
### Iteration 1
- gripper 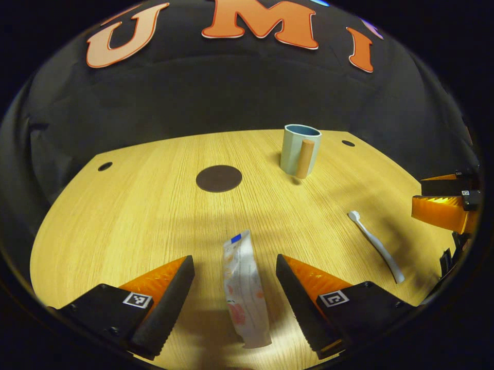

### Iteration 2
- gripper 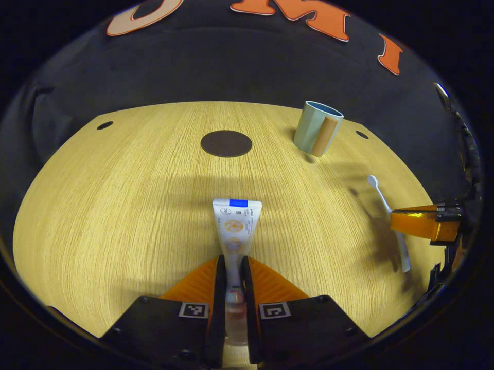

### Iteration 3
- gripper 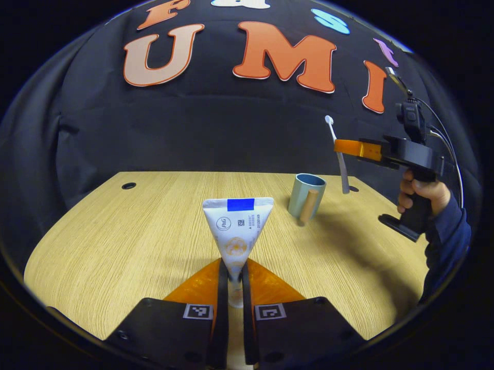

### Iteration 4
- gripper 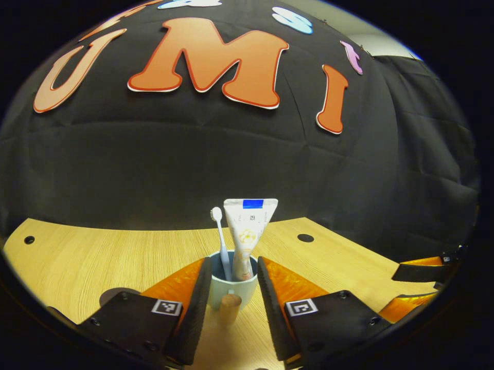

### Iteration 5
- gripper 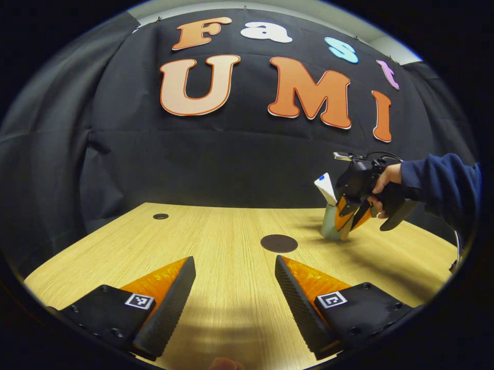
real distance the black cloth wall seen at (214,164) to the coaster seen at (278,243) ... 41.1 centimetres
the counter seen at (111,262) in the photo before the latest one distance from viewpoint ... 25.0 centimetres
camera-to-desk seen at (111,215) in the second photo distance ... 17.3 centimetres
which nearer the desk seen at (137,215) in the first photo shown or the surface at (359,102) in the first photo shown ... The desk seen at (137,215) in the first photo shown
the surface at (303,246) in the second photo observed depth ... 19.3 centimetres
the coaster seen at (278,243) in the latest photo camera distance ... 44.1 centimetres
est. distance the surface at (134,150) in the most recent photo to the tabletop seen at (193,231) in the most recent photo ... 47.0 centimetres
